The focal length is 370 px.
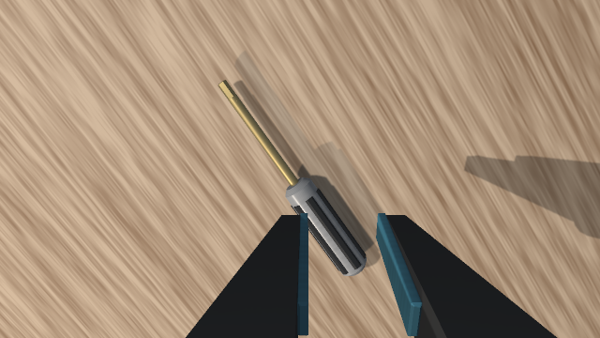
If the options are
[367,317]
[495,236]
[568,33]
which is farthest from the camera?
[367,317]

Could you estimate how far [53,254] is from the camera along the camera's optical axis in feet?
0.829

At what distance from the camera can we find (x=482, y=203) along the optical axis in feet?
0.741

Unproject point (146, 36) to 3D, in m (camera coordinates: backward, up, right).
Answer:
(-0.212, 0.075, -0.087)

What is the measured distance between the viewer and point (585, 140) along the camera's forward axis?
213mm

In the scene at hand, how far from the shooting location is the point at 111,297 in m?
0.259

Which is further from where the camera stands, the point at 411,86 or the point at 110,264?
the point at 110,264

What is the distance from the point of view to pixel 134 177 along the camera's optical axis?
23.5cm

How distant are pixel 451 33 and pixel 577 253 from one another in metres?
0.157

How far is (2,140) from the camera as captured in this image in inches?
9.19

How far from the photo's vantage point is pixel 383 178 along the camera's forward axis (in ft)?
0.740

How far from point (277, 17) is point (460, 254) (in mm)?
181

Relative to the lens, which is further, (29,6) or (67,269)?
(67,269)

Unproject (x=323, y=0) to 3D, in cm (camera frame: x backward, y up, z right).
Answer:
(-20.2, 9.1, 1.3)

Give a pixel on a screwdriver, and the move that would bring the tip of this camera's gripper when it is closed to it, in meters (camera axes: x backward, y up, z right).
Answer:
(307, 201), offset (-0.103, -0.002, -0.008)

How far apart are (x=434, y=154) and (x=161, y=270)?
19.1 cm

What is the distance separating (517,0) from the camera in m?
0.196
